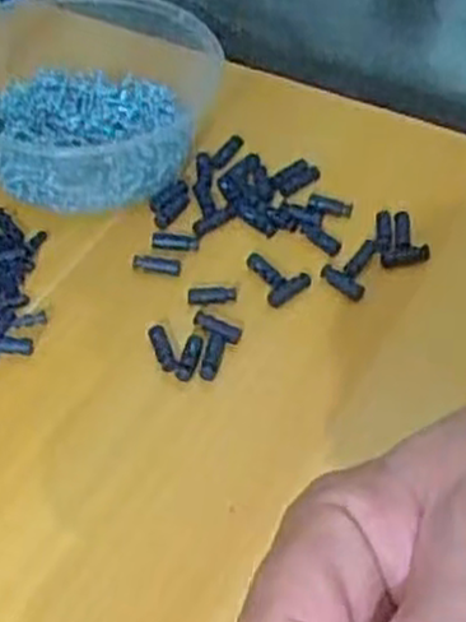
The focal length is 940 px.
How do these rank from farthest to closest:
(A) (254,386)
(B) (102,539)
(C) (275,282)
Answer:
(C) (275,282) > (A) (254,386) > (B) (102,539)

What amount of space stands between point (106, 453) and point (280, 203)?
0.572 ft

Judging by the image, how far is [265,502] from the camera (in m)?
0.372

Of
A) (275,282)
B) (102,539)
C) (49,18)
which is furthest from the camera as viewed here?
(49,18)

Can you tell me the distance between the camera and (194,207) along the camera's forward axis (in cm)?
49.5

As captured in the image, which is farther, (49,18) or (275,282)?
(49,18)

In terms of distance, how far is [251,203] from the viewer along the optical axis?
49.6 cm

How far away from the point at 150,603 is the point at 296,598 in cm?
16.2

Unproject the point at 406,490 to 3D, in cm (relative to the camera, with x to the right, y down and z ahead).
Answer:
(3.8, 3.9, 20.4)

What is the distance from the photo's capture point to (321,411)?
0.406 metres

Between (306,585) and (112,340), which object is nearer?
(306,585)

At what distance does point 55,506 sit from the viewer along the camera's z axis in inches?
14.39

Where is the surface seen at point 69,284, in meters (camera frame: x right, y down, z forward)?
(-0.078, -0.012, 0.455)

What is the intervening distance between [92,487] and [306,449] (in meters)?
0.091

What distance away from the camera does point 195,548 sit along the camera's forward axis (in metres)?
0.356

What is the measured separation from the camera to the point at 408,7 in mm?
892

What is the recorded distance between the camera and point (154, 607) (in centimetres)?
33.6

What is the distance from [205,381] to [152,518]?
0.076 m

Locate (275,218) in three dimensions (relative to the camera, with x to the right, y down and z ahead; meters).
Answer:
(0.021, -0.044, 0.490)

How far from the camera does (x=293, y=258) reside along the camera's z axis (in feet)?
1.547

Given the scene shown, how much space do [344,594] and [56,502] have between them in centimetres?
19.7

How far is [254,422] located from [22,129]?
209 mm

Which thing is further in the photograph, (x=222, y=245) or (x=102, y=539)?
(x=222, y=245)
